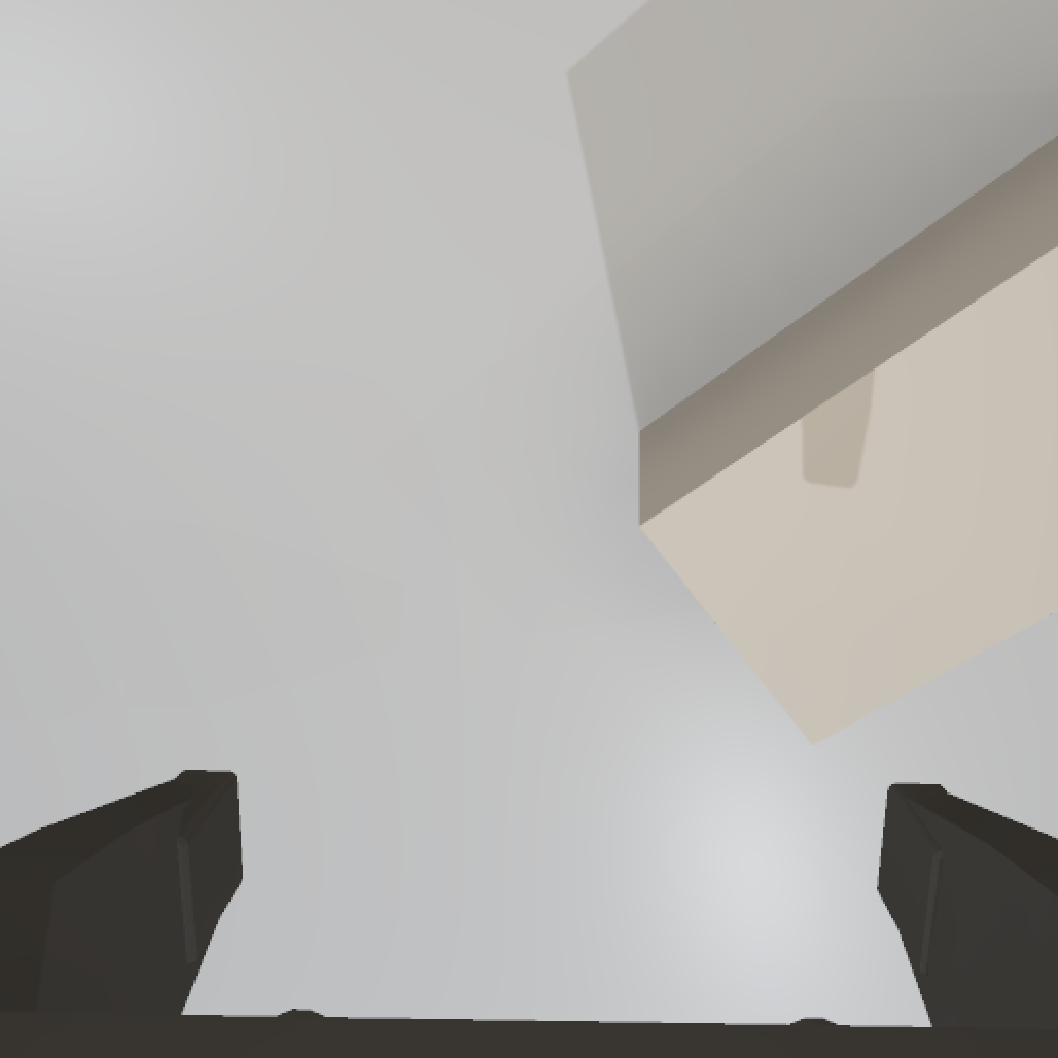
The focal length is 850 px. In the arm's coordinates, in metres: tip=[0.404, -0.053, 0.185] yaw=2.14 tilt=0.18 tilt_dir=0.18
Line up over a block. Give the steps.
Block: at (1011, 400)
Where the gripper would land: (594, 552)
Error right in the image ~ 0.062 m
Error up in the image ~ 0.052 m
Image right, in the arm's axes = (cos(yaw), sin(yaw)) = (cos(2.14), sin(2.14)) = (-0.539, 0.842)
Image up, in the arm's axes = (-sin(yaw), cos(yaw)) = (-0.842, -0.539)
Move = error right * image right + error up * image up = 0.062 * (-0.539, 0.842) + 0.052 * (-0.842, -0.539) = (-0.077, 0.024) m
Goal = tip + move = (0.404, -0.053) + (-0.077, 0.024) = (0.327, -0.029) m
Length of the move = sqrt((-0.077)**2 + 0.024**2) = 0.081 m
Already lined up (within 0.02 m)? 0.081 >= 0.02, so no
